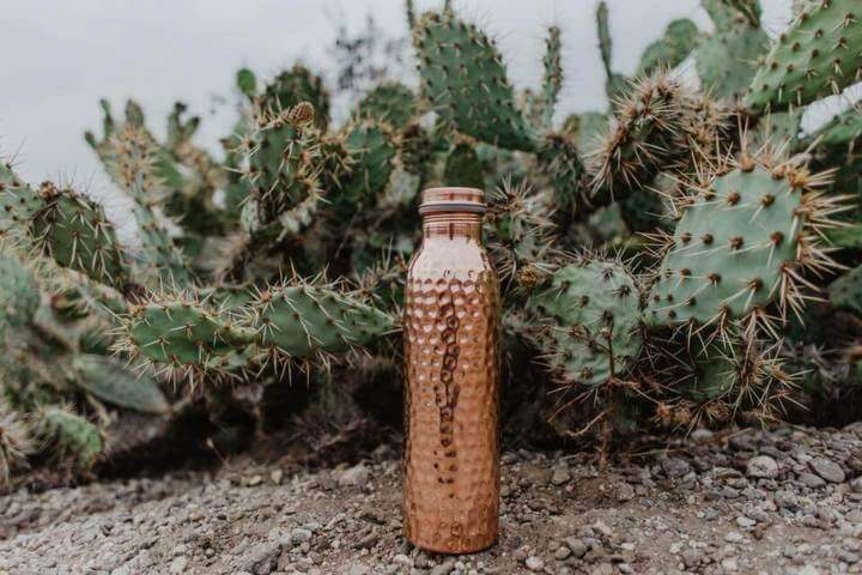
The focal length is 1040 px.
If you stretched a string from the bottle cap @ (453, 200) straight to the prickly pear cactus @ (741, 244), how long would it be? Report lengths in mm. A rough figure will do.
216 millimeters
Need depth of the bottle cap from the camera. Report lengths in mm. A rough figure will do.
791 millimeters
What's the distance between point (601, 373) and the bottle base @ (454, 544)? Report lengths in mm. A rough figure will do.
198 millimeters
